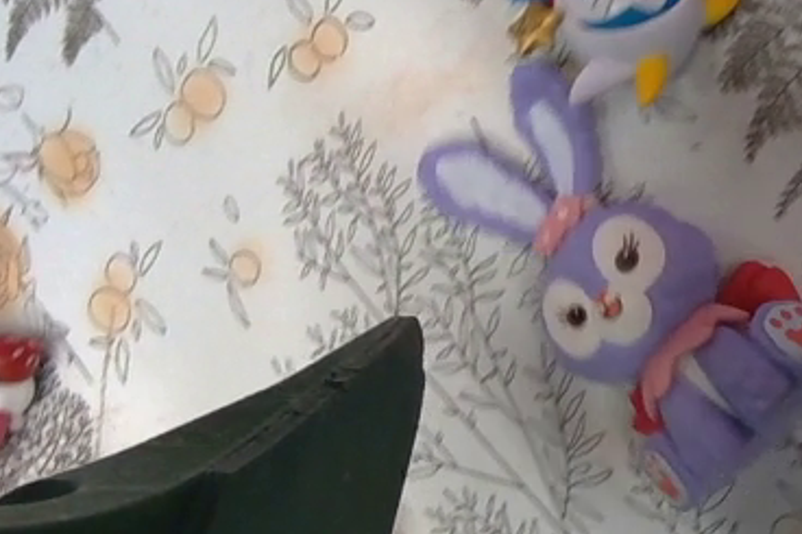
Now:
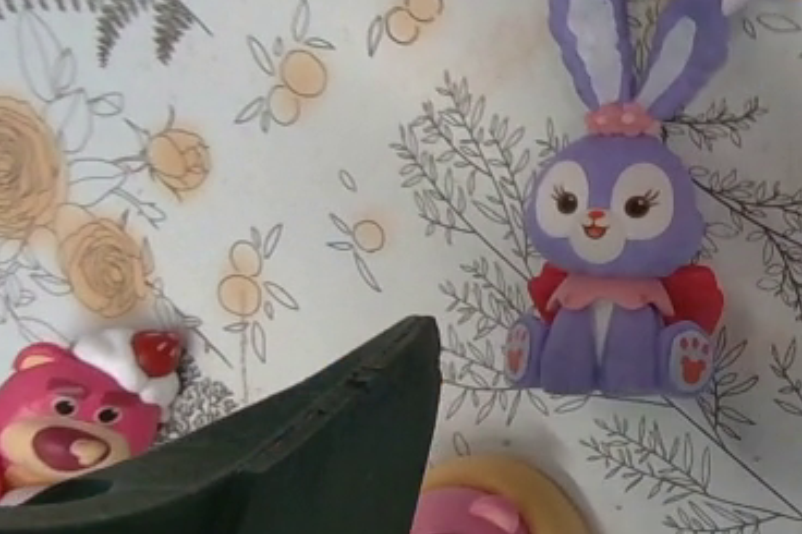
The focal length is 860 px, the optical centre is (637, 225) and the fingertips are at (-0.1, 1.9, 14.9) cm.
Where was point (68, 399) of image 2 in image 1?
out of view
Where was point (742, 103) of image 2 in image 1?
[629, 187]
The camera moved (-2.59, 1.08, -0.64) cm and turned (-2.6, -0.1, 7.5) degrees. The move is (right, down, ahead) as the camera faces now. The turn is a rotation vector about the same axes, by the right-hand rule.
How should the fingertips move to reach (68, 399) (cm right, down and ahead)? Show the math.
In image 1: out of view, so can't triangulate
Estimated depth ≈ 20.5 cm
Right of the camera ≈ -13.8 cm
Down from the camera ≈ 4.2 cm
Offset = (right, down, depth) - fingertips = (-13.8, 4.2, 20.5) - (-0.1, 1.9, 14.9) = (-13.7, 2.3, 5.6) cm
Between the fingers? no
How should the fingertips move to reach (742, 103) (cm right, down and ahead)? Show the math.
In image 1: (629, 187)
Lens distortion: small
With the camera's turn undone = (629, 187) rotated by (2.6, 0.1, -7.5) degrees = (623, 149)
Disparity in x = 623 - 742 = -119 px
Pixels from centre = 623 - 637 = -14 px
Depth = (focal length × move right - pixels from centre × move ahead) / disparity = (860 × (-2.59) - (-14) × (-0.64)) / (-119) = (-2227.4 - 8.96) / (-119) = -2236.36 / (-119) = 18.8 cm
Right of the camera = (x - centre x) × depth / focal length = (742 - 637) × 18.8 / 860 = 2.3 cm
Down from the camera = (y - centre y) × depth / focal length = (103 - 225) × 18.8 / 860 = -2.7 cm
Offset = (right, down, depth) - fingertips = (2.3, -2.7, 18.8) - (-0.1, 1.9, 14.9) = (2.4, -4.6, 3.9) cm
Between the fingers? no
